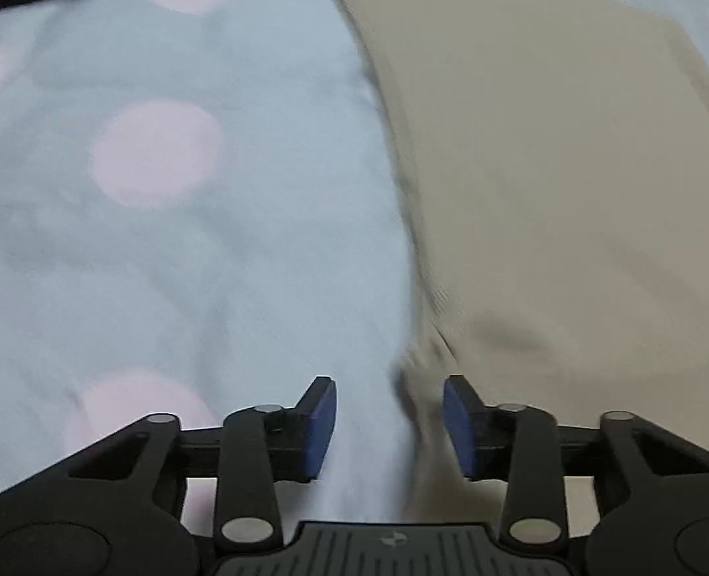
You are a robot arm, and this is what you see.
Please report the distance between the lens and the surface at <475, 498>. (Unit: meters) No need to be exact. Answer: Approx. 0.20 meters.
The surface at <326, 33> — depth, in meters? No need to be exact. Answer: Approx. 0.29 meters.
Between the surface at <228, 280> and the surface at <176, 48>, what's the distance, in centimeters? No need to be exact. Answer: Approx. 16 centimeters.
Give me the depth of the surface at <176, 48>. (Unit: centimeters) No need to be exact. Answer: Approx. 27 centimeters.
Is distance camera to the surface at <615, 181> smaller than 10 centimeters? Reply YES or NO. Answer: NO.
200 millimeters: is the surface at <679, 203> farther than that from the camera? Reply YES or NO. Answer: YES.
